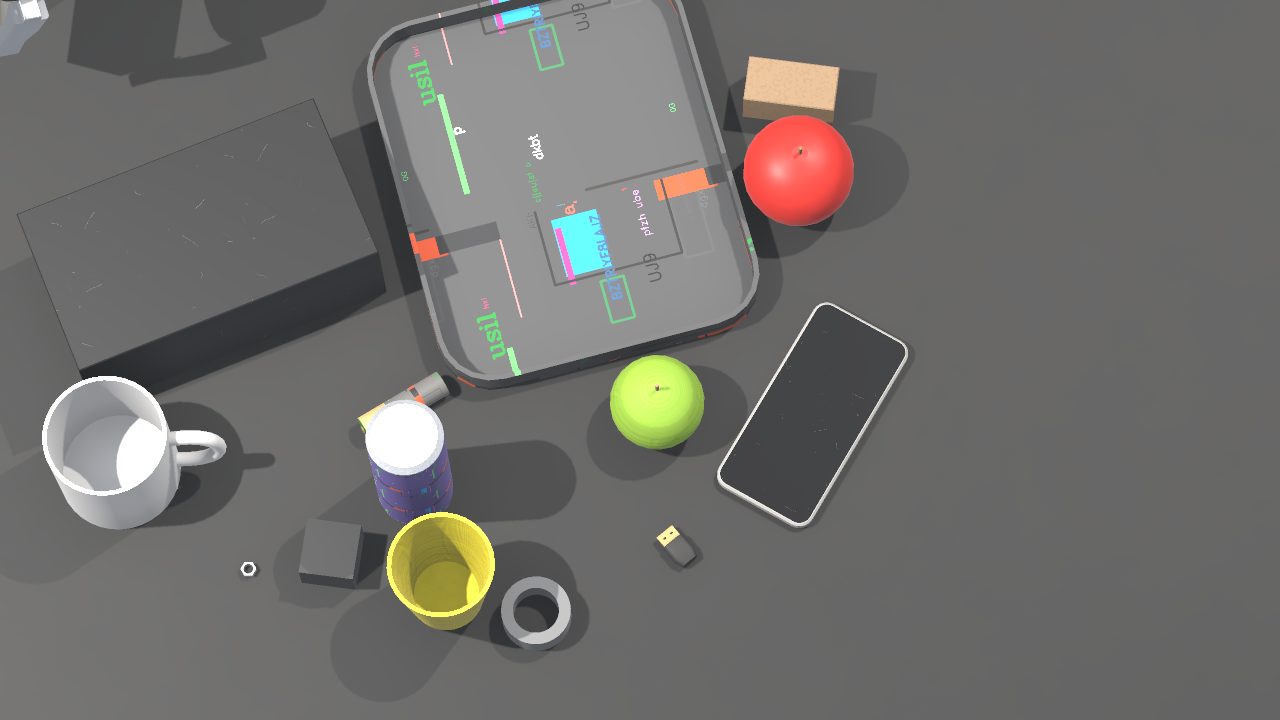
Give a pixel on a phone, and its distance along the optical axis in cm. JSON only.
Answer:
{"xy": [812, 415], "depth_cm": 304.0}

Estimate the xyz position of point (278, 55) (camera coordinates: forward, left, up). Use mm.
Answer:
(3133, 262, 221)

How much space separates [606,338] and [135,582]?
0.373 m

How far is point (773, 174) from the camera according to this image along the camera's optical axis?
3032 millimetres

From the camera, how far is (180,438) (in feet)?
9.730

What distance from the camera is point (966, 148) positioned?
3.107 metres

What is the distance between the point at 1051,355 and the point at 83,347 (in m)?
0.680

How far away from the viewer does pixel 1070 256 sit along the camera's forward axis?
10.112 ft

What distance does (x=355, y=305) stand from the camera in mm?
3075

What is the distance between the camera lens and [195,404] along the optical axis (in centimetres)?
305.4

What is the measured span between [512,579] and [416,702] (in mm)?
110

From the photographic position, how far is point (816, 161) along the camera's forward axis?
9.941 feet

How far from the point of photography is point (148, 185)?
3.010m

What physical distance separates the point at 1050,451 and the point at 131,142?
69.6 centimetres

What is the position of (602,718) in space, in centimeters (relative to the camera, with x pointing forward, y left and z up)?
(298.4, 2.6, -24.8)

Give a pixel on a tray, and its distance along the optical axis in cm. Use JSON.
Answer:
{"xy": [561, 184], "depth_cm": 309.8}
